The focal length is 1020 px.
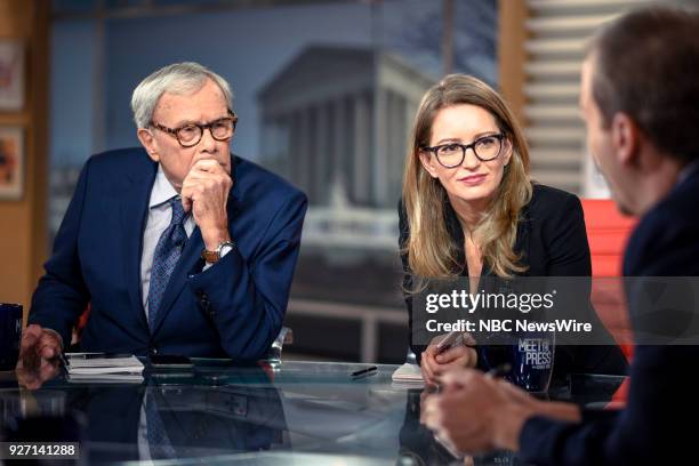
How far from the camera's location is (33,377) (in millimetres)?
2152

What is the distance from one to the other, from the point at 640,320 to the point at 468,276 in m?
1.30

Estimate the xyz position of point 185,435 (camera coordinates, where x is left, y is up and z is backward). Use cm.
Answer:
(26, -33, -165)

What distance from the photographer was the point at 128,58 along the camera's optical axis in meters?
7.45

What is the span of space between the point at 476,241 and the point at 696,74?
1.42 m

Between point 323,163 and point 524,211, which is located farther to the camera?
point 323,163

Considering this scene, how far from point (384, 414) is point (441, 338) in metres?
0.50

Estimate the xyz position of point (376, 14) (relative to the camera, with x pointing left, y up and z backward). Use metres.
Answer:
(-0.17, 1.41, -6.58)

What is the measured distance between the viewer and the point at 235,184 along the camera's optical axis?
2773 millimetres

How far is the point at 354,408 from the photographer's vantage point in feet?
6.14

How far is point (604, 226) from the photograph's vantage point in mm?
2885

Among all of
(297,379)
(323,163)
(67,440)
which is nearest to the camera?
(67,440)

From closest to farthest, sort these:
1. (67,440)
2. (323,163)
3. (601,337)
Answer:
1. (67,440)
2. (601,337)
3. (323,163)

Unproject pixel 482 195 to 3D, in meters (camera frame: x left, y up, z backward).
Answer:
(-0.34, 0.09, -2.57)

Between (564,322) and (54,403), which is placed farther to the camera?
(564,322)

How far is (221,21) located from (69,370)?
17.1ft

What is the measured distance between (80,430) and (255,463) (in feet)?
1.17

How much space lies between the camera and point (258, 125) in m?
7.09

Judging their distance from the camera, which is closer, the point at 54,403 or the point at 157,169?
the point at 54,403

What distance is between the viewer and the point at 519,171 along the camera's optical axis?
8.59 feet

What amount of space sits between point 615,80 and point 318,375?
1.18 metres

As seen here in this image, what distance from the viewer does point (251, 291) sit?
2502 millimetres

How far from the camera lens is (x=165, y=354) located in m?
2.52
